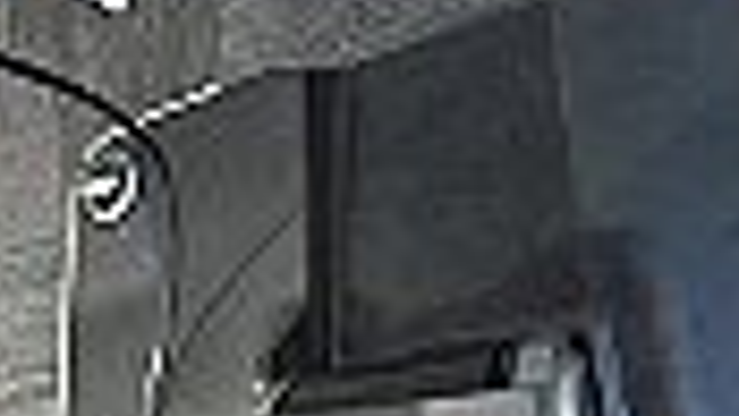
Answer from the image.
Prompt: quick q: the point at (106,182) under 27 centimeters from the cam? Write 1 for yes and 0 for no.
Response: 0

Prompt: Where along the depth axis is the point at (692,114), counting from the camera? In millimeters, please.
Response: Close to 410 millimeters.

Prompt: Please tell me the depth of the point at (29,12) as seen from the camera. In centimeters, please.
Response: The camera is 114.4 centimeters from the point at (29,12).

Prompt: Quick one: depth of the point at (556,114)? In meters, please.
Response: 0.490 meters from the camera.

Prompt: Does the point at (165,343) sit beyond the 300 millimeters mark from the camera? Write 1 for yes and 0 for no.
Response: 1

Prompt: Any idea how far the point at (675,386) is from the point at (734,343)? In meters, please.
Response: Roughly 0.037 meters in a straight line.

